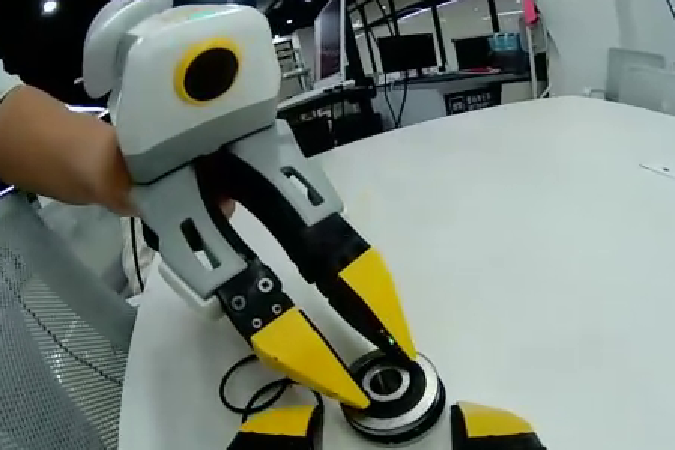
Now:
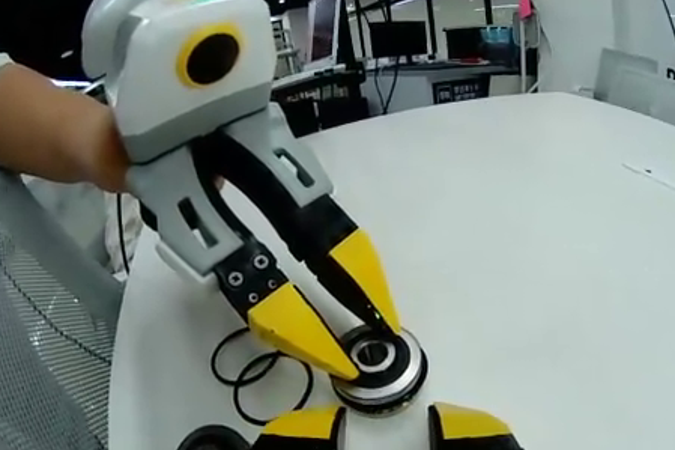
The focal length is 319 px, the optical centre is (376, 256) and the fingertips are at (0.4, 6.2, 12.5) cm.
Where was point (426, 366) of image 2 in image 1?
[443, 393]
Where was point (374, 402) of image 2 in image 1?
[388, 433]
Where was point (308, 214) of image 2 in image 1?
[317, 234]
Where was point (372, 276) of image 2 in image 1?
[384, 298]
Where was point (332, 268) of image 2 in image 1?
[343, 290]
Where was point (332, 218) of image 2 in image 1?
[343, 238]
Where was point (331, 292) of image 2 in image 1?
[343, 316]
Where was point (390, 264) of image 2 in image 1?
[403, 284]
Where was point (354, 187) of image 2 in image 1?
[367, 205]
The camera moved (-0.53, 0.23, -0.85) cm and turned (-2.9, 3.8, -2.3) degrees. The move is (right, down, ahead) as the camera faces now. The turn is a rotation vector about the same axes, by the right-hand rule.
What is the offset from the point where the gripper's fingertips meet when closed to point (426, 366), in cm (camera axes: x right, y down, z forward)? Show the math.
Same point in image 1: (443, 393)
Lens distortion: too large to triangulate
Estimated depth: about 13.1 cm
Right of the camera: about 2.2 cm
Down from the camera: about 4.8 cm
Offset = (right, down, depth) - fingertips = (2.2, 4.8, 13.1) - (0.4, 6.2, 12.5) = (1.8, -1.4, 0.6) cm
Between the fingers? maybe
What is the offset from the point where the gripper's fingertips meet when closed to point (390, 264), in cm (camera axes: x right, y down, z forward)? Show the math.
Same point in image 1: (403, 284)
Lens distortion: small
Without the rotation = (403, 284) rotated by (2.9, -3.8, 2.3) degrees = (381, 268)
Disparity in x = 381 - 390 = -9 px, too small to triangulate
Estimated depth: about 21.2 cm
Right of the camera = (x - centre x) * depth / focal length = (390 - 376) * 21.2 / 319 = 0.9 cm
Down from the camera = (y - centre y) * depth / focal length = (264 - 256) * 21.2 / 319 = 0.5 cm
Offset = (right, down, depth) - fingertips = (0.9, 0.5, 21.2) - (0.4, 6.2, 12.5) = (0.5, -5.7, 8.7) cm
Between the fingers? no
